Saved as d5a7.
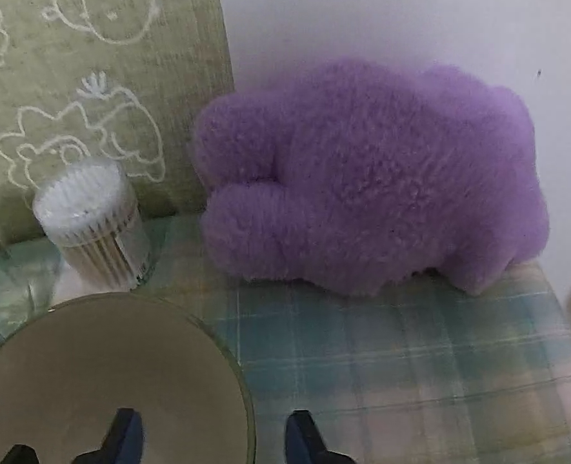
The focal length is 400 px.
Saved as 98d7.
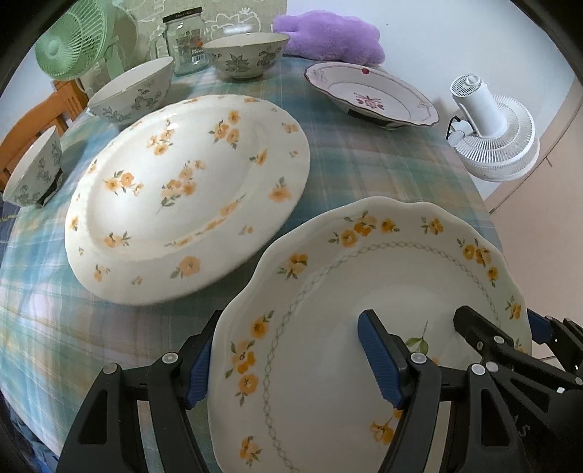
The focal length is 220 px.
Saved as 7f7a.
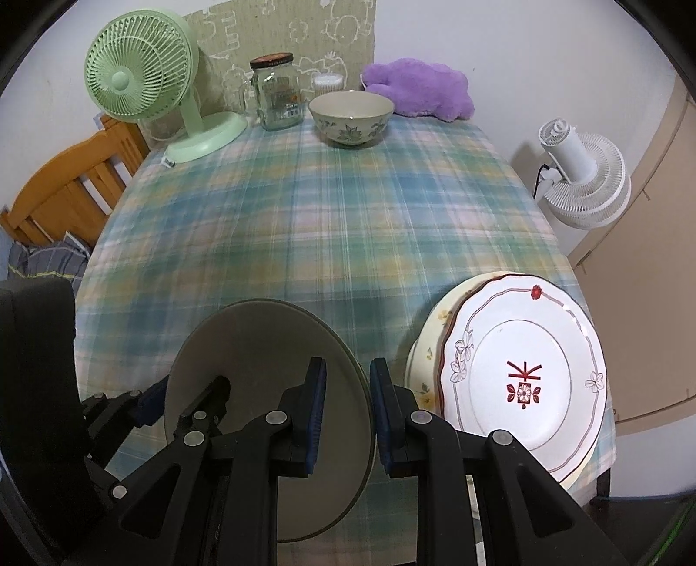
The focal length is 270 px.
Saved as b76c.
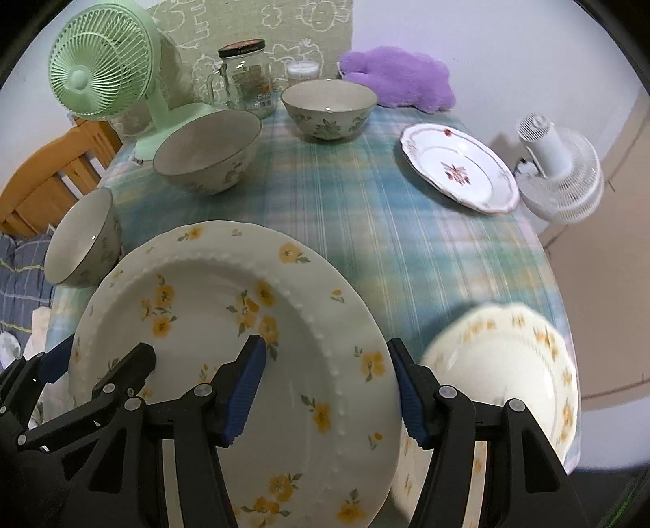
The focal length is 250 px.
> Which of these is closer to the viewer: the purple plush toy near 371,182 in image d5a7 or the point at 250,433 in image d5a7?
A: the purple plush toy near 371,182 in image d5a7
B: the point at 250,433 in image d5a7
B
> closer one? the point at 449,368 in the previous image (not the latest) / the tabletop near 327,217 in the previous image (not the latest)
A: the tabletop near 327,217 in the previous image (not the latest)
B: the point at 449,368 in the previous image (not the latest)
B
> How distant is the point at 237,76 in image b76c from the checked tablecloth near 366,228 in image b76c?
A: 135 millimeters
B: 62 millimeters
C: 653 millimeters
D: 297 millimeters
D
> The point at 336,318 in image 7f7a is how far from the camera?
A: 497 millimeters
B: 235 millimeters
B
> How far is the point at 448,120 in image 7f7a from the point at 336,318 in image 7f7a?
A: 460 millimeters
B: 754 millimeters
A
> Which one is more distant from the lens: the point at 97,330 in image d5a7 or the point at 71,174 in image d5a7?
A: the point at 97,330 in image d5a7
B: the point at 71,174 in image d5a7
B
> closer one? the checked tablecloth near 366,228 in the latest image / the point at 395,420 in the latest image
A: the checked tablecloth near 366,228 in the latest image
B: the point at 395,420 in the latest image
B
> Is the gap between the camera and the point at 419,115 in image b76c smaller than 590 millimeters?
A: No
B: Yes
B
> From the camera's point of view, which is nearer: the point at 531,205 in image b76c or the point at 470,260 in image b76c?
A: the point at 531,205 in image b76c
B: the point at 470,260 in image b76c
B
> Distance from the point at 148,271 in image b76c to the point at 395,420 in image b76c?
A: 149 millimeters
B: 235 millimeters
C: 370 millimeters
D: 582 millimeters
A
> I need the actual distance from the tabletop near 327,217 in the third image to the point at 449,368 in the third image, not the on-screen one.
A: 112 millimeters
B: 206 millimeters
B
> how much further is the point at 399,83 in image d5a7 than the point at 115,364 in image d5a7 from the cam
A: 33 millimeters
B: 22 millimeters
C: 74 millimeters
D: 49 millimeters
D
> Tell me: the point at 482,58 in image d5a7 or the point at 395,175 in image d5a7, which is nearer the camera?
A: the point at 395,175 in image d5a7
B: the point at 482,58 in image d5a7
A
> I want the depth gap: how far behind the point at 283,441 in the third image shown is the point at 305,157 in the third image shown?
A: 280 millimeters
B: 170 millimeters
A
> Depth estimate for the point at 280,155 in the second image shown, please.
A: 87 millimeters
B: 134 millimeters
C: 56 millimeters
B
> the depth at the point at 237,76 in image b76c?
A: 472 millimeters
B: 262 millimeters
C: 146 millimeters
B
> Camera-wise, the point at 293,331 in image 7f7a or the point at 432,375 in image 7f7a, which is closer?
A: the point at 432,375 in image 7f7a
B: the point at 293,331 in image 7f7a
B
